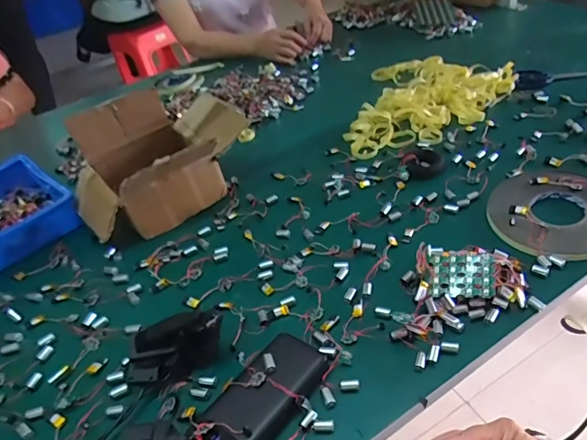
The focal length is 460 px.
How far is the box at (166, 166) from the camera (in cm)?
76.4
